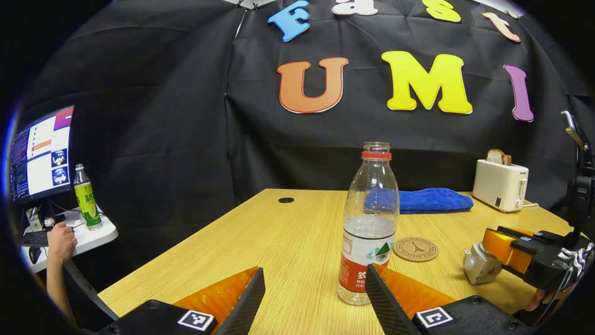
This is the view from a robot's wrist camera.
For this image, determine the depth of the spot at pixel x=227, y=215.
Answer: approximately 51.9 centimeters
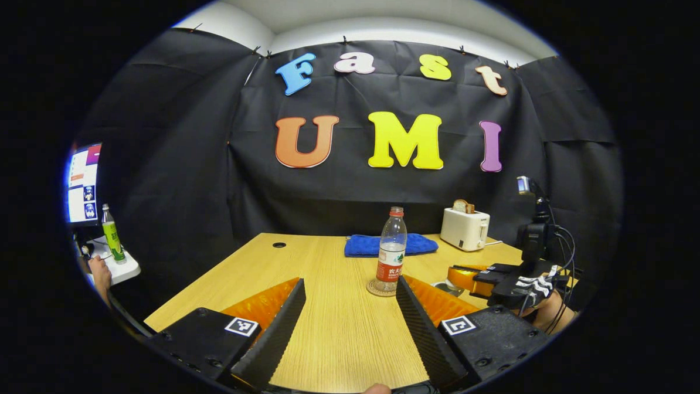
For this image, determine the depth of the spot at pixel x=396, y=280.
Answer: approximately 36.3 centimeters
